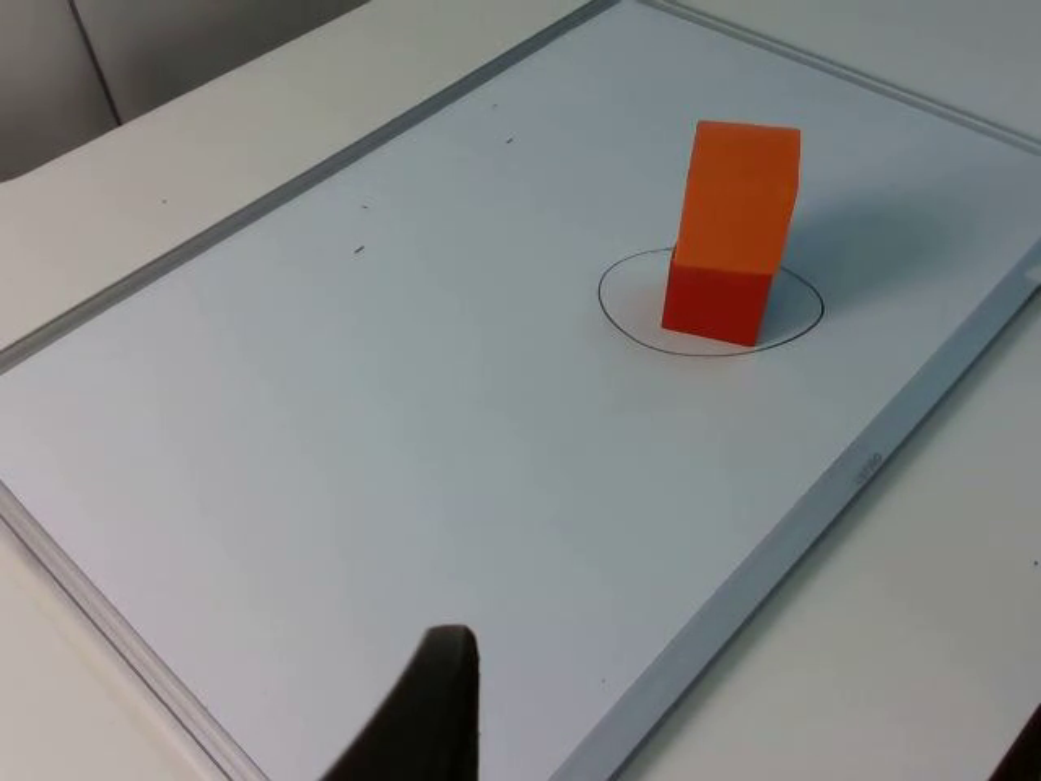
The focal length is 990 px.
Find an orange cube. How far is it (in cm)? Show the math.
Location: (742, 178)
Edges: (712, 337), (753, 126)
Apparent size = sqrt((753 - 712)^2 + (337 - 126)^2) = 215 px
Physical size ≈ 10.9 cm
Depth = focal length * physical size / apparent size = 990 * 10.9 / 215 = 50.2 cm
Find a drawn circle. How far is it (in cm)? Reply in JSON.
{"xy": [630, 292], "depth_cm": 55.9}
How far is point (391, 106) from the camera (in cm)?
71.4
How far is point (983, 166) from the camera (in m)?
0.626
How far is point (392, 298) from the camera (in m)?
0.568
